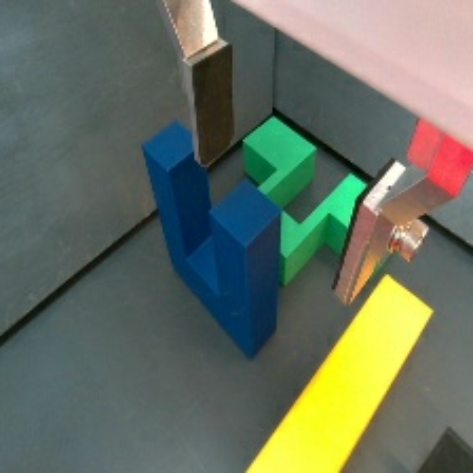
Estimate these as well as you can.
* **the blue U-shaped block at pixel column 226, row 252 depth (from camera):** 8 in
